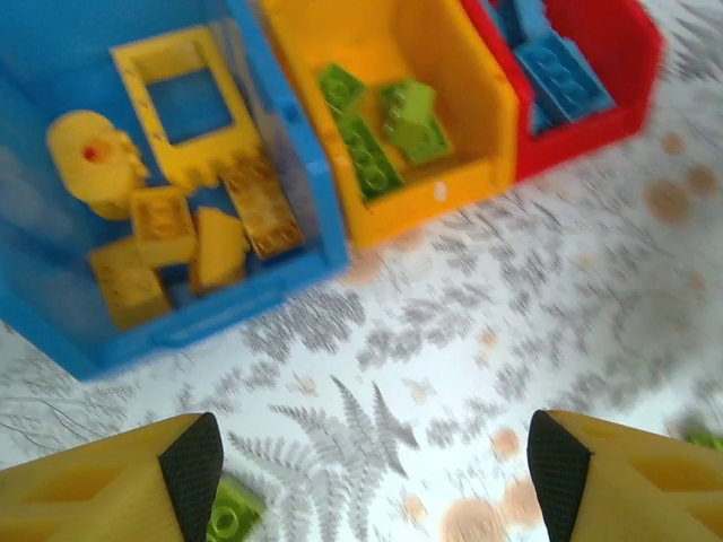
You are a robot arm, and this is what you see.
Input: If the orange-yellow brick @ [164, 232] and the lime green rectangular plastic brick @ [342, 90] were packed into a tray keeping their left-to-right order from the photo, which end would the lime green rectangular plastic brick @ [342, 90] go in, left or right?
Output: Right.
Input: If the gripper must move away from the orange-yellow brick @ [164, 232], should it shift left or right in this view?
Output: Right.
